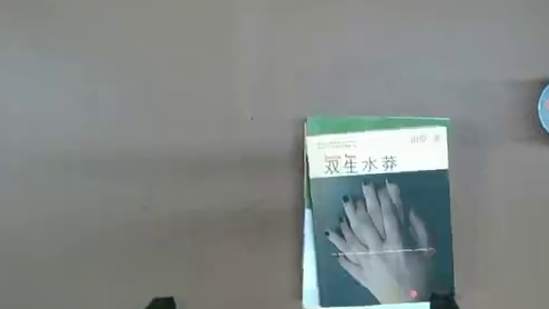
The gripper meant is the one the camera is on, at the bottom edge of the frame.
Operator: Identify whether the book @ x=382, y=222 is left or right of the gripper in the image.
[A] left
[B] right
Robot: B
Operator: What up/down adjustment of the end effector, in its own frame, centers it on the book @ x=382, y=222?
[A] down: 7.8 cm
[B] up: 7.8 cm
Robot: A
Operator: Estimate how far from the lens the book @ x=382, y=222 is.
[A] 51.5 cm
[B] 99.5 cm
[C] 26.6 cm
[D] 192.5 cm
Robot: A
